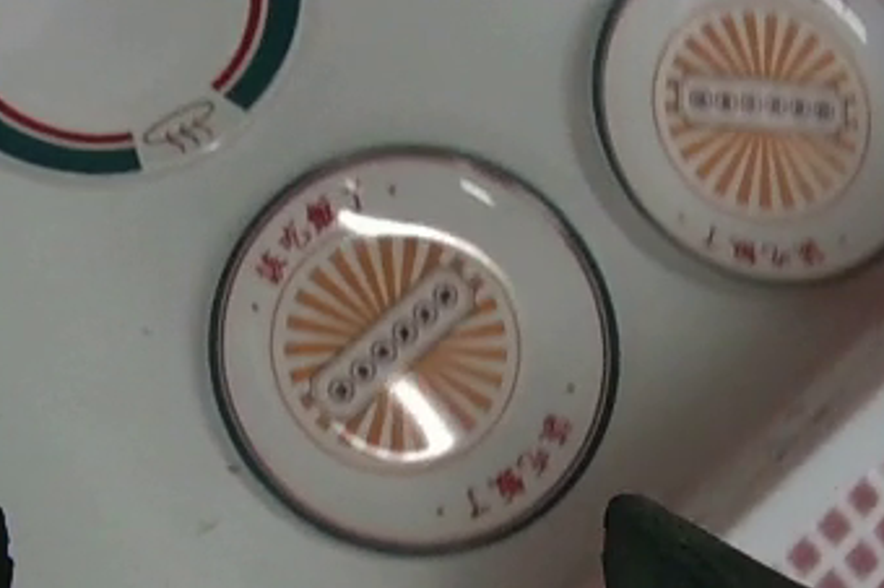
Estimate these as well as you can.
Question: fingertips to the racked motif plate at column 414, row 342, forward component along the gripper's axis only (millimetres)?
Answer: 227

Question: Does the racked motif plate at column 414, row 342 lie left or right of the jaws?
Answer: right

